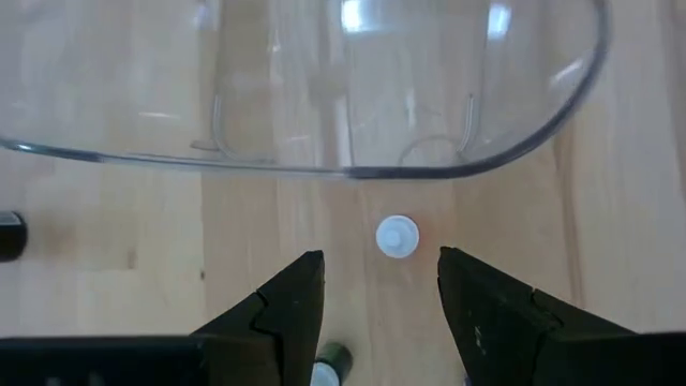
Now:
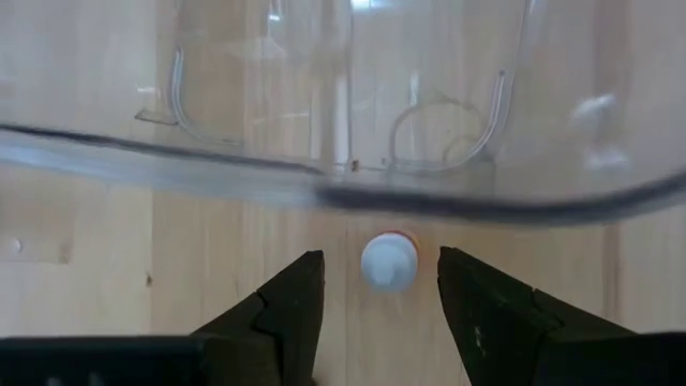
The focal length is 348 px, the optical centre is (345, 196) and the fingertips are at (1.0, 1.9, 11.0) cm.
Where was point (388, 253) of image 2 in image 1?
[395, 228]
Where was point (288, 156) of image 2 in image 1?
[308, 166]
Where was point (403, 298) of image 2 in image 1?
[412, 273]
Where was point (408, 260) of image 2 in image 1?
[412, 232]
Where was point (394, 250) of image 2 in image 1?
[400, 225]
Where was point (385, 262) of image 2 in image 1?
[393, 234]
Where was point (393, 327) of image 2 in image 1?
[405, 296]
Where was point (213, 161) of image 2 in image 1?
[248, 168]
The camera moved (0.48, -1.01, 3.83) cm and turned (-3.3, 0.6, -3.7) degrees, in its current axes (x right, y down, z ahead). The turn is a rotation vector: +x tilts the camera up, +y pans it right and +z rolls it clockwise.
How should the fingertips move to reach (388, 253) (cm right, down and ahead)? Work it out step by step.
Same point in image 1: (395, 228)
Lens distortion: small
Corrected for the turn = (395, 228) rotated by (3.3, -0.6, 3.7) degrees = (390, 211)
Parallax in y = 211 - 253 = -42 px
Pixels from centre = 211 - 196 = 15 px
Depth = (focal length * move down - pixels from centre * move ahead) / parallax = (348 * (-1.01) - 15 * 3.83) / (-42) = (-351.48 - 57.45) / (-42) = -408.93 / (-42) = 9.7 cm
Right of the camera = (x - centre x) * depth / focal length = (388 - 345) * 9.7 / 348 = 1.2 cm
Down from the camera = (y - centre y) * depth / focal length = (253 - 196) * 9.7 / 348 = 1.6 cm
From the fingertips = (right, down, depth) - fingertips = (1.2, 1.6, 9.7) - (1.0, 1.9, 11.0) = (0.2, -0.3, -1.3) cm
Between the fingers? yes
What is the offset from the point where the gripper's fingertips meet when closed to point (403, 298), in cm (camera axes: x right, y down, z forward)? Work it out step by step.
Same point in image 1: (412, 273)
Lens distortion: small
Corrected for the turn = (412, 273) rotated by (3.3, -0.6, 3.7) degrees = (403, 256)
Parallax in y = 256 - 298 = -42 px
Pixels from centre = 256 - 196 = 60 px
Depth = (focal length * move down - pixels from centre * move ahead) / parallax = (348 * (-1.01) - 60 * 3.83) / (-42) = (-351.48 - 229.8) / (-42) = -581.28 / (-42) = 13.8 cm
Right of the camera = (x - centre x) * depth / focal length = (403 - 345) * 13.8 / 348 = 2.3 cm
Down from the camera = (y - centre y) * depth / focal length = (298 - 196) * 13.8 / 348 = 4.0 cm
From the fingertips = (right, down, depth) - fingertips = (2.3, 4.0, 13.8) - (1.0, 1.9, 11.0) = (1.3, 2.1, 2.8) cm
Between the fingers? no
